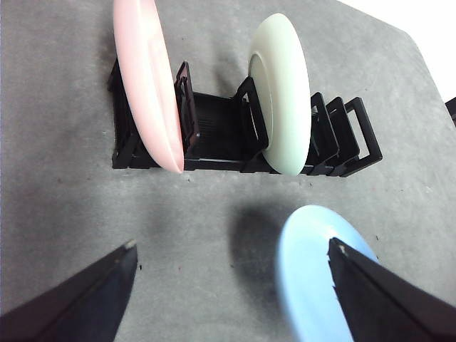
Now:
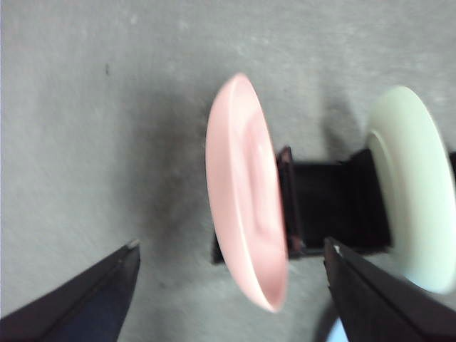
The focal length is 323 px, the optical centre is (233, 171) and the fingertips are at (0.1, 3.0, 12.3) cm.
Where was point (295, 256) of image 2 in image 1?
[191, 163]
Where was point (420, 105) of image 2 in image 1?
[288, 22]
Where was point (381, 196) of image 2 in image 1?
[260, 110]
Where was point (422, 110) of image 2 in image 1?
[289, 25]
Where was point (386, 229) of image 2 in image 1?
[263, 133]
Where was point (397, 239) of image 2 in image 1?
[270, 134]
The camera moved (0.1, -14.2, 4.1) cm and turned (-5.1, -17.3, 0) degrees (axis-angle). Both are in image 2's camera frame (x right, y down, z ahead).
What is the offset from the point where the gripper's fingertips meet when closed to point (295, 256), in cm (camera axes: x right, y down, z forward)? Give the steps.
In image 1: (191, 163)
Lens distortion: small
Without the rotation = (191, 163) rotated by (5.1, 17.3, 0) degrees = (289, 134)
Disparity in y = 134 - 256 = -122 px
Pixels from centre = 134 - 171 = -37 px
Depth = (focal length × move down - pixels from centre × move ahead) / disparity = (323 × (-14.2) - (-37) × 4.1) / (-122) = (-4586.6 - (-151.7)) / (-122) = -4434.9 / (-122) = 36.4 cm
Right of the camera = (x - centre x) × depth / focal length = (295 - 233) × 36.4 / 323 = 7.0 cm
Down from the camera = (y - centre y) × depth / focal length = (256 - 171) × 36.4 / 323 = 9.6 cm
Offset = (right, down, depth) - fingertips = (7.0, 9.6, 36.4) - (0.1, 3.0, 12.3) = (6.9, 6.6, 24.1) cm
If I closed now, would that point be between the fingertips? no
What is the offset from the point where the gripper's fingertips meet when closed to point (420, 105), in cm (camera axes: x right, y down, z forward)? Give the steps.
In image 1: (288, 22)
Lens distortion: small
Without the rotation = (288, 22) rotated by (5.1, 17.3, 0) degrees = (403, -34)
Disparity in y = -34 - 105 = -139 px
Pixels from centre = -34 - 171 = -205 px
Depth = (focal length × move down - pixels from centre × move ahead) / disparity = (323 × (-14.2) - (-205) × 4.1) / (-139) = (-4586.6 - (-840.5)) / (-139) = -3746.1 / (-139) = 27.0 cm
Right of the camera = (x - centre x) × depth / focal length = (420 - 233) × 27.0 / 323 = 15.6 cm
Down from the camera = (y - centre y) × depth / focal length = (105 - 171) × 27.0 / 323 = -5.5 cm
Offset = (right, down, depth) - fingertips = (15.6, -5.5, 27.0) - (0.1, 3.0, 12.3) = (15.5, -8.5, 14.7) cm
If I closed now, would that point be between the fingertips? no
